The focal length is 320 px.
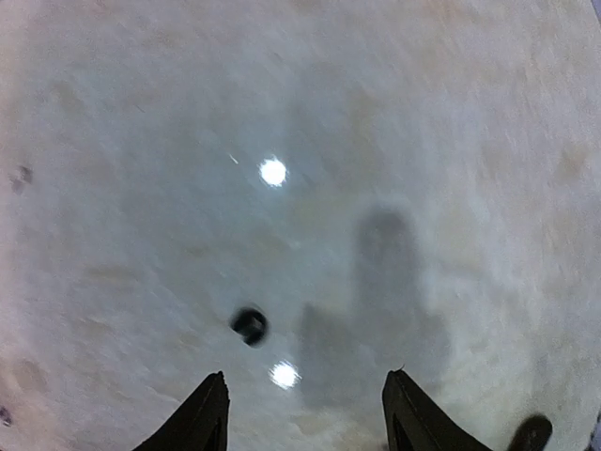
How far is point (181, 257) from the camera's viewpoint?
22.8 cm

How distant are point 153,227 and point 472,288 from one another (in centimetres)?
24.8

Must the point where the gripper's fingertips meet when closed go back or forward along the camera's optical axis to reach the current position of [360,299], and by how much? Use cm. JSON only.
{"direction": "forward", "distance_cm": 12.8}

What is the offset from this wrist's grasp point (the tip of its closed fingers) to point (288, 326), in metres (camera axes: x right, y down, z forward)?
(-0.011, 0.022, 0.133)

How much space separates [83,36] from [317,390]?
38.6 cm

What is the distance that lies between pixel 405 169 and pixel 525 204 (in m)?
0.11

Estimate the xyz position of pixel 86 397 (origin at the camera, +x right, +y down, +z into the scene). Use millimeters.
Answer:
(-224, 180, 247)

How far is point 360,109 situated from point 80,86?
249mm

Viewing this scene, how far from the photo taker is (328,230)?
0.722 ft

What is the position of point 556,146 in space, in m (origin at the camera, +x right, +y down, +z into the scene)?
(0.213, -0.065, 0.203)

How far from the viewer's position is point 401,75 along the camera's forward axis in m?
0.21

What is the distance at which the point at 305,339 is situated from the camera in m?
0.23

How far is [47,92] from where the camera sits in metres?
0.23

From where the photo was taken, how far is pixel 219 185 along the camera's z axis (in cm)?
22.3

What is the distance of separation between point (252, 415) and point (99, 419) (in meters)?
0.18

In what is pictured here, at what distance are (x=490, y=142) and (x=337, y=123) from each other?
0.12 m

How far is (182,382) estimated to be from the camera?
236 millimetres

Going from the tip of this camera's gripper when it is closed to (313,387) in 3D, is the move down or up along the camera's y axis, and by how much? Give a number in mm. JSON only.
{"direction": "down", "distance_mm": 75}

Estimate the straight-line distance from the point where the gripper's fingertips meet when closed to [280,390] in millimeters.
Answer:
159

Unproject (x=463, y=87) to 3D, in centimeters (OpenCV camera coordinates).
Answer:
(12.2, -10.4, 20.7)

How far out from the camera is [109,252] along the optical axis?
9.16 inches

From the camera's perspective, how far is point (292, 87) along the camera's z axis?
21.5cm
